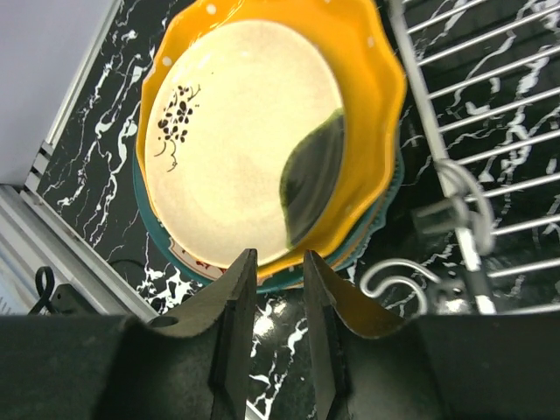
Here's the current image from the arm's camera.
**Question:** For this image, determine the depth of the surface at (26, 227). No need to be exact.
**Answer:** Roughly 44 centimeters.

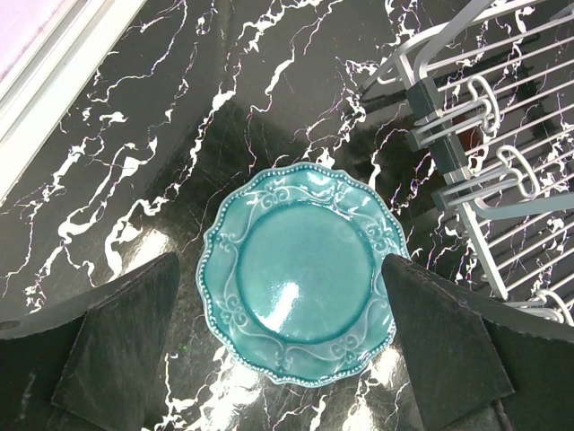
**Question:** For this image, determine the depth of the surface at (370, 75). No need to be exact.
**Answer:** Roughly 39 centimeters.

